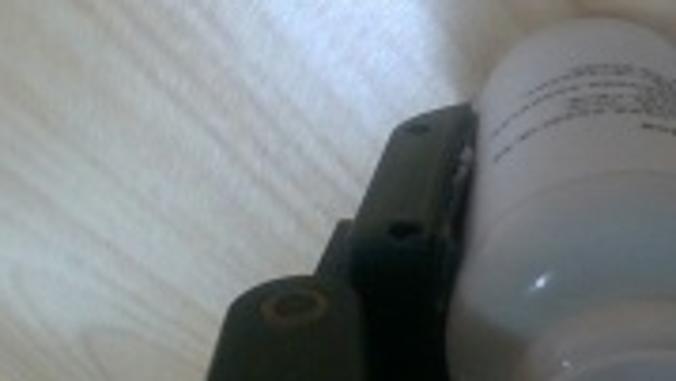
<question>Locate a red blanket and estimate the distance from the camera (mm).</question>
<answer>This photo doesn't show any red blanket.</answer>
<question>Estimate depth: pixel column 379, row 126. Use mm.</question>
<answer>121 mm</answer>
